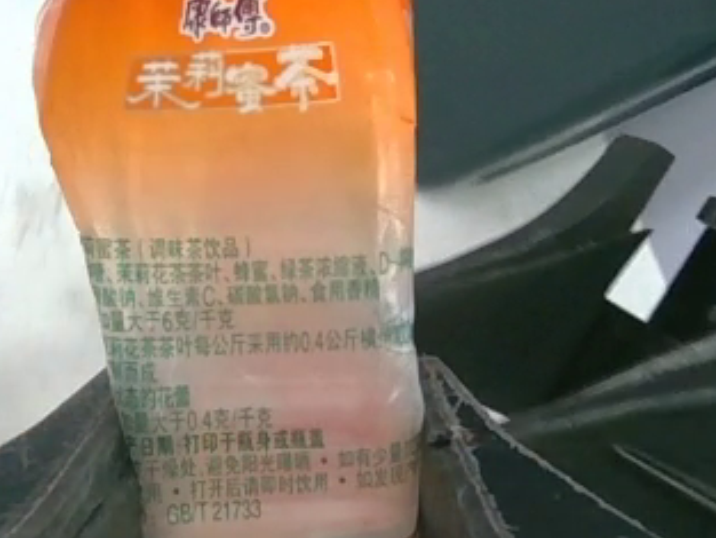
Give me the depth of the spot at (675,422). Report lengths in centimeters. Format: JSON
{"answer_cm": 21.7}
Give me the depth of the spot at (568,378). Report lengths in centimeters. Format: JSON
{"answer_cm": 32.0}
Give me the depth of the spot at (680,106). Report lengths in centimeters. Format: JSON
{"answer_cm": 80.2}
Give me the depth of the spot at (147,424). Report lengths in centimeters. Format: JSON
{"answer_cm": 11.1}
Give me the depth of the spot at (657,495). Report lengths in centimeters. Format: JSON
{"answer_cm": 22.0}
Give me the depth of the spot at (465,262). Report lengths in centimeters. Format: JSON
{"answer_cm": 30.5}
